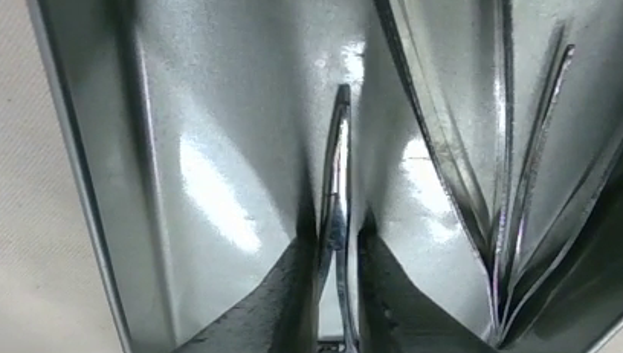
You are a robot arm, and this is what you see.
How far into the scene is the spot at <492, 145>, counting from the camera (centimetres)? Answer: 11.8 centimetres.
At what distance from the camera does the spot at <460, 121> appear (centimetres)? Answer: 11.4 centimetres.
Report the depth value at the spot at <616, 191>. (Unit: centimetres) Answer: 12.0 centimetres.
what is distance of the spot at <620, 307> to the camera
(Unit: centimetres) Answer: 12.0 centimetres.
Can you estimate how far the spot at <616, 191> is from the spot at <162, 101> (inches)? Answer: 3.3 inches.
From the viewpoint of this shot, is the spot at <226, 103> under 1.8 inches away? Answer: No.
